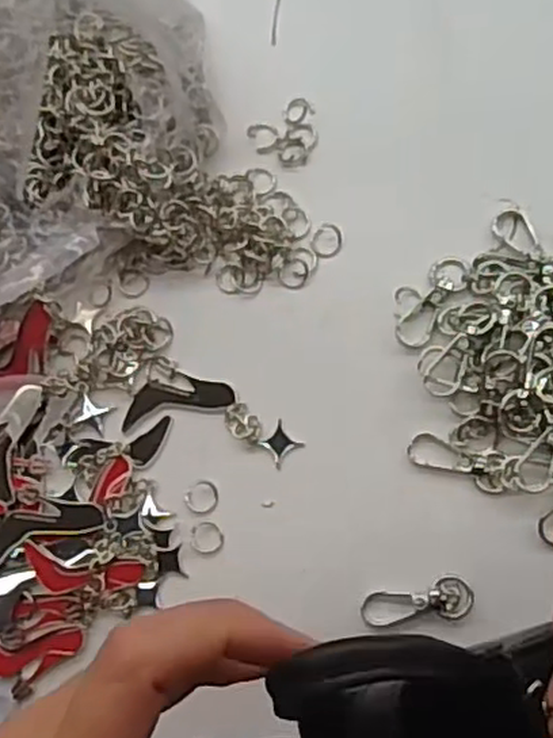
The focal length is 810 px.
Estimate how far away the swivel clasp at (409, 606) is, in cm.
29.0
